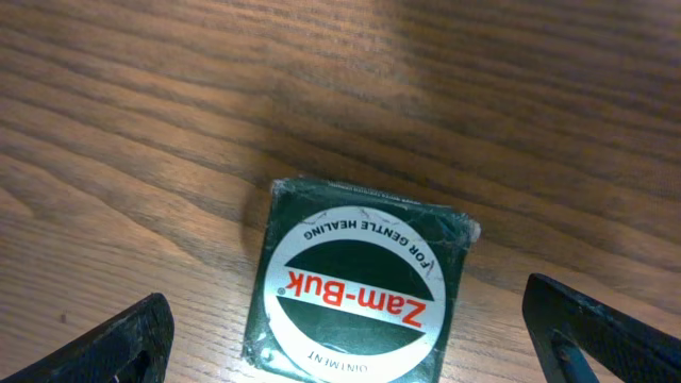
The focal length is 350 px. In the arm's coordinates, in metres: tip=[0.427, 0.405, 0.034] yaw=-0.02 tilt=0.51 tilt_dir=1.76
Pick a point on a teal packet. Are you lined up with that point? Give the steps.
Teal packet: pixel (365, 249)
Where the gripper would land: (341, 306)
Offset right in the image ≈ 0.008 m
Offset up in the image ≈ 0.018 m
Image right, in the arm's axes = (cos(yaw), sin(yaw)) = (cos(-0.02), sin(-0.02)) = (1.000, -0.020)
Image up, in the arm's axes = (-sin(yaw), cos(yaw)) = (0.020, 1.000)
Move = offset right × image right + offset up × image up = 0.008 × (1.000, -0.020) + 0.018 × (0.020, 1.000) = (0.008, 0.018) m
New position = tip + move = (0.427, 0.405) + (0.008, 0.018) = (0.435, 0.423) m
Distance to move = √(0.008² + 0.018²) = 0.01970 m
Lined up (within 0.02 m)? 0.01970 < 0.02, so yes
